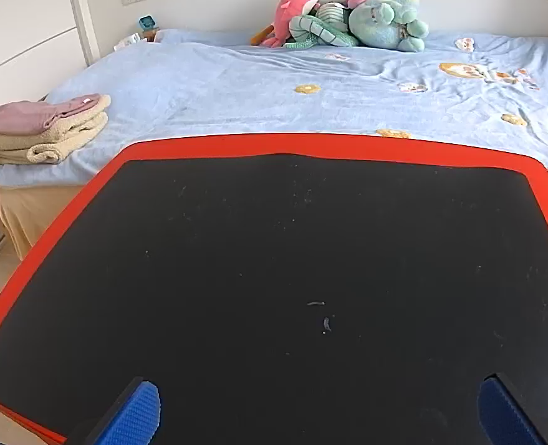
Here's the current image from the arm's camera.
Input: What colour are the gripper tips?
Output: Blue
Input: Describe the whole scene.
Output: A black surface with a red border fills the foreground, with two blue gripper tips at the bottom of the view. Behind it is a bed with a light blue patterned cover, with plush toys against the wall. Folded pink and beige cloths are stacked at the left.
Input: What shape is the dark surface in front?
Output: It looks roughly like a four-sided panel with rounded far corners.
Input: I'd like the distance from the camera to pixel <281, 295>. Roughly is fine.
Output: It's about 0.36m away.
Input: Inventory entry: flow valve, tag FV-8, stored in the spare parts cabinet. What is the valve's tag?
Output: The valve's tag is FV-8.
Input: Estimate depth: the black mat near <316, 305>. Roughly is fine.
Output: 0.34m or so.
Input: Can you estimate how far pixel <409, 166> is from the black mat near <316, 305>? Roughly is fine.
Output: 0.27m or so.
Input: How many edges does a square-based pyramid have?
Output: Eight edges
